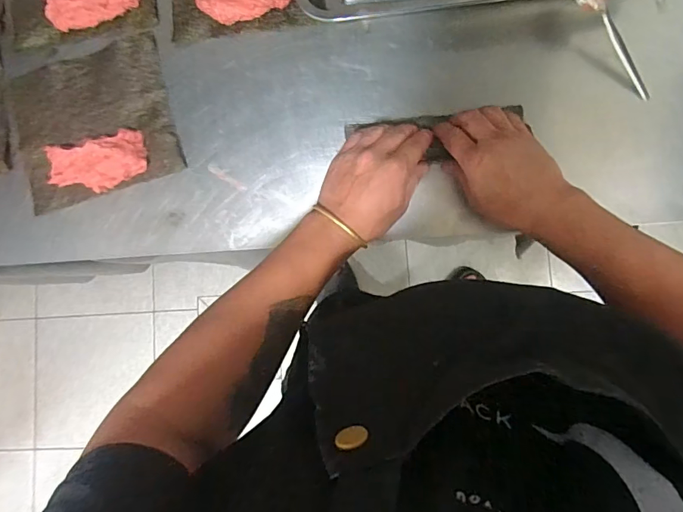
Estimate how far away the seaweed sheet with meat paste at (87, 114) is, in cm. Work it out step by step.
Edges: (18, 145), (169, 99)
True span ≈ 19.5 cm
Apparent span = √((169 - 18)² + (145 - 99)²) = 158 px
Focal length ≈ 440 px
Depth = focal length · true span / apparent span = 440 · 19.5 / 158 = 54.3 cm
